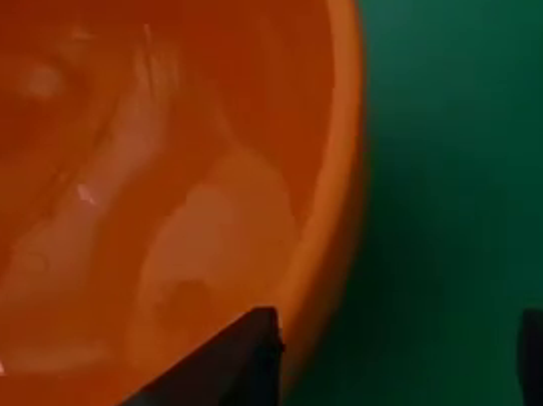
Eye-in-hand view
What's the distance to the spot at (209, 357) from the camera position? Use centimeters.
8.5
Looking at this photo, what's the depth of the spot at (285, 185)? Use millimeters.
237
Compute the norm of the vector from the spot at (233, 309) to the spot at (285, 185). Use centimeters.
4.8
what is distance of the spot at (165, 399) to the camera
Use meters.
0.073
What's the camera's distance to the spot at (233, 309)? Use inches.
8.9
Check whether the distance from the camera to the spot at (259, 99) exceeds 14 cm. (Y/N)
Y
